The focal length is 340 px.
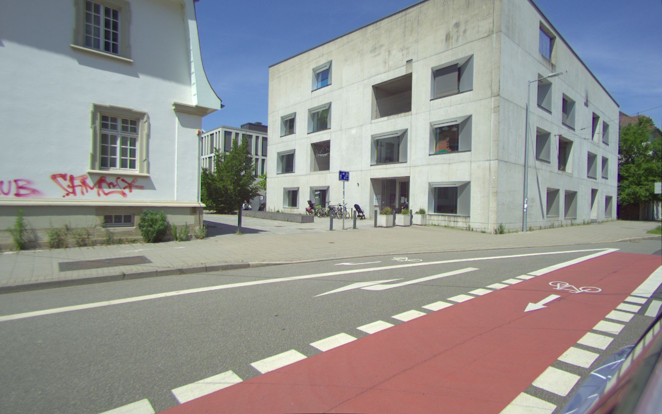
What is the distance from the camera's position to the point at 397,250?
36.4ft

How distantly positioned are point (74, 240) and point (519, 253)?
44.0 ft

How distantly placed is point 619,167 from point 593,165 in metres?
9.23

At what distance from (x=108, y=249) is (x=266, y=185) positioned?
27263 mm

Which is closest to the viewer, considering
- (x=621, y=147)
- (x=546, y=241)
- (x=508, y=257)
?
(x=508, y=257)

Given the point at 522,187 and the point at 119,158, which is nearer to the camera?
the point at 119,158

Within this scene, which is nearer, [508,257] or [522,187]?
[508,257]

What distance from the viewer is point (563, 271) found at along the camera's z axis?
7884mm

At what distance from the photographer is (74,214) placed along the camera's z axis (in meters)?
9.36

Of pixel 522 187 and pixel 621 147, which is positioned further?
pixel 621 147

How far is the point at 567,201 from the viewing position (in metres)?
27.2

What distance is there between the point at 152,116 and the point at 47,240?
4.35 m

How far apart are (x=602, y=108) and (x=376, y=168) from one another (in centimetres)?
2394

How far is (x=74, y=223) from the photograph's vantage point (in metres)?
9.33

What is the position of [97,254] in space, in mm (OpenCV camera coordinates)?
(-5588, 1211, 8340)

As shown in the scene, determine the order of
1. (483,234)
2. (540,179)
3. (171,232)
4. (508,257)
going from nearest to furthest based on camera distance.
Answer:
1. (508,257)
2. (171,232)
3. (483,234)
4. (540,179)

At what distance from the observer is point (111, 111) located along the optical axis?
9964mm

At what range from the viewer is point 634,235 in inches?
747

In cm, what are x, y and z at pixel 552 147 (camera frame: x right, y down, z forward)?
(1534, -362, 2322)

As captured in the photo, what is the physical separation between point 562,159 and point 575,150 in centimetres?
108

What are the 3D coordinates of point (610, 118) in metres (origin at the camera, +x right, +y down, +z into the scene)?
(27.97, -8.02, 33.74)

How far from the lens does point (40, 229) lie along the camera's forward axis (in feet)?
29.2

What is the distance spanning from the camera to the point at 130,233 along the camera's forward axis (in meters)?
10.2
